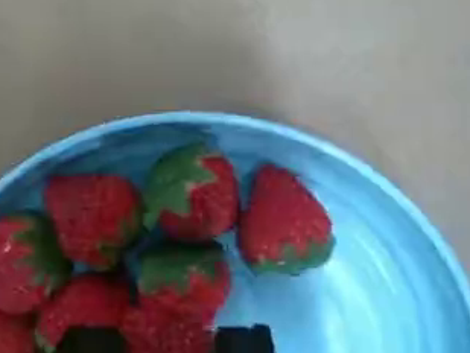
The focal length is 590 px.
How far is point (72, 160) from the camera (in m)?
0.193
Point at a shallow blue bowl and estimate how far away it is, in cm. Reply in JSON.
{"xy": [379, 332], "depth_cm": 21.1}
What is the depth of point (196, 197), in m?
0.177
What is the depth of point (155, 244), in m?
0.195
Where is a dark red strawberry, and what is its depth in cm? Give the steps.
Pixel: (285, 225)
Opposite edges: (245, 211), (333, 241)
Span in the image = √((333 - 245)² + (241 - 211)²) = 93 px
Physical span ≈ 2.9 cm
Distance from the camera = focal length × physical span / span in the image = 590 × 2.9 / 93 = 18.4 cm
